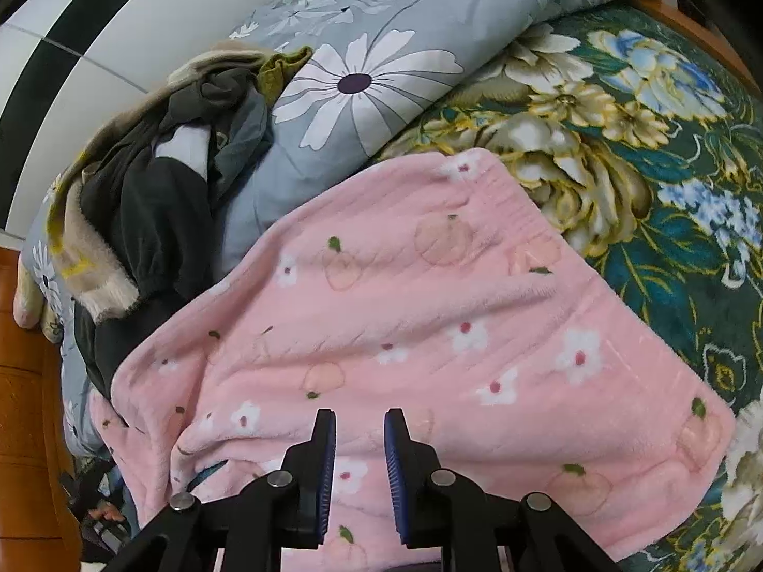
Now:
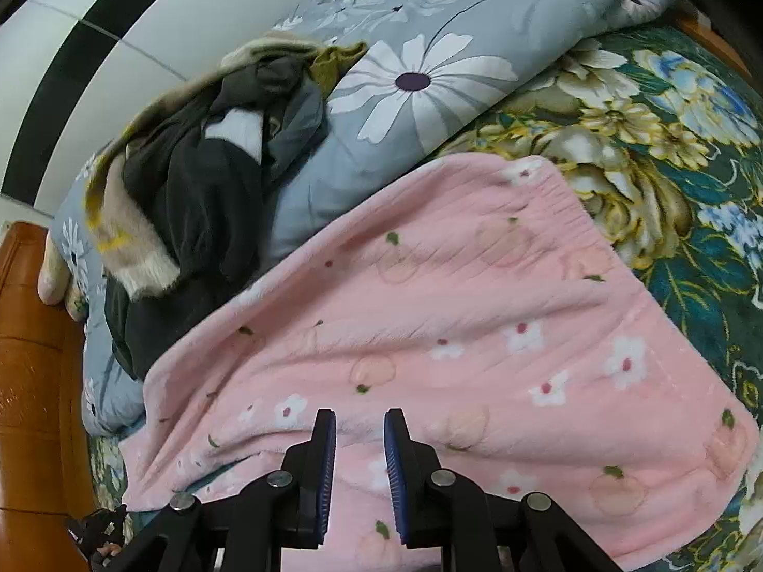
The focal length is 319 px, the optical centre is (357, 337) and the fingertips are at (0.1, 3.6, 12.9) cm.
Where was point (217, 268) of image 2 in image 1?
[172, 287]
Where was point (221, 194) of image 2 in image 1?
[170, 215]
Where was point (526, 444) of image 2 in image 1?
[475, 445]
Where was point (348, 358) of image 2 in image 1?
[300, 366]
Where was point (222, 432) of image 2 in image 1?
[188, 440]
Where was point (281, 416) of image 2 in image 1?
[239, 425]
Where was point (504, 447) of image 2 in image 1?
[451, 449]
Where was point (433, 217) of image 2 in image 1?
[374, 219]
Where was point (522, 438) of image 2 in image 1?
[470, 440]
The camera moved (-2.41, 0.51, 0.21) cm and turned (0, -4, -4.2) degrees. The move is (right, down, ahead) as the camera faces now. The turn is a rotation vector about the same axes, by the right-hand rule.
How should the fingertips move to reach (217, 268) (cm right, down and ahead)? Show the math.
Same point in image 1: (172, 287)
Lens distortion: too large to triangulate
Depth ≈ 30.5 cm
Right of the camera ≈ -14.6 cm
Down from the camera ≈ -7.2 cm
Offset = (right, down, depth) - fingertips = (-14.6, -7.2, 30.5) - (0.1, 3.6, 12.9) = (-14.7, -10.8, 17.6) cm
Is that point where the fingertips would close? no
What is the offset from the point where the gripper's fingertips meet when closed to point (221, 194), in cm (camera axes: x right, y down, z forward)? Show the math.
Same point in image 1: (170, 215)
Lens distortion: too large to triangulate
Depth ≈ 27.0 cm
Right of the camera ≈ -13.4 cm
Down from the camera ≈ -14.0 cm
Offset = (right, down, depth) - fingertips = (-13.4, -14.0, 27.0) - (0.1, 3.6, 12.9) = (-13.5, -17.6, 14.1) cm
Is that point where the fingertips would close? no
